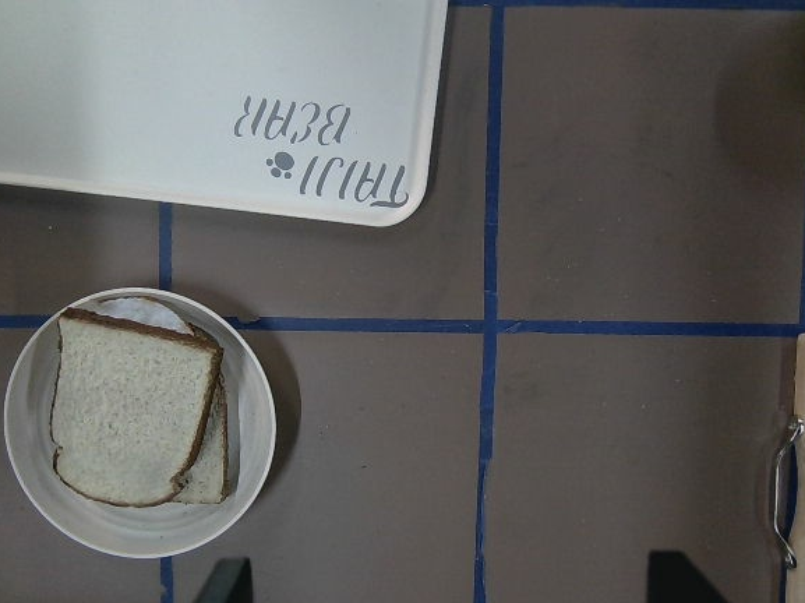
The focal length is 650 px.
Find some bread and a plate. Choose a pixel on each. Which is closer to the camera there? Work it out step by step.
Bread: at (136, 383), depth ≈ 44.7 cm
Plate: at (169, 529), depth ≈ 49.2 cm
Comparison: 44.7 < 49.2
Closer to the camera: bread
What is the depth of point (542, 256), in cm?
48.3
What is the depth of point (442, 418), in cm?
49.3
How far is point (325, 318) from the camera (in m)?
0.49
